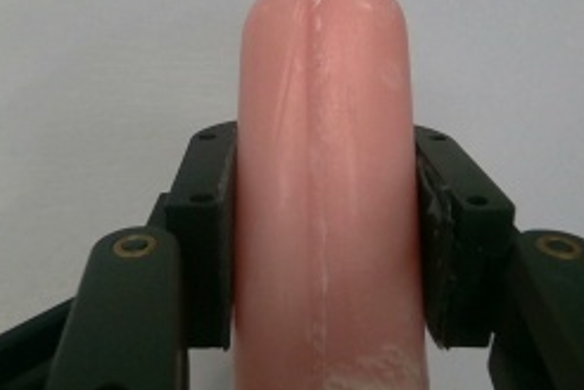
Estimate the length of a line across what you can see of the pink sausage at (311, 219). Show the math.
Actual size ≈ 3.1 cm
Edges: (238, 224), (415, 214)
Size in pixels = √((415 − 238)² + (224 − 214)²) = 177 px
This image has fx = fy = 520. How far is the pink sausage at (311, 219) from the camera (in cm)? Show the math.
Distance from the camera = focal length × actual size ÷ size in pixels = 520 × 3.1 ÷ 177 = 9.1 cm
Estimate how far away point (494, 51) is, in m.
0.185
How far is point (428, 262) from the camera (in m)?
0.087
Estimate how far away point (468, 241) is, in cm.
7.8
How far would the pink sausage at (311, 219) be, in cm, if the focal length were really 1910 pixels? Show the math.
Distance from the camera = focal length × actual size ÷ size in pixels = 1910 × 3.1 ÷ 177 = 33.5 cm
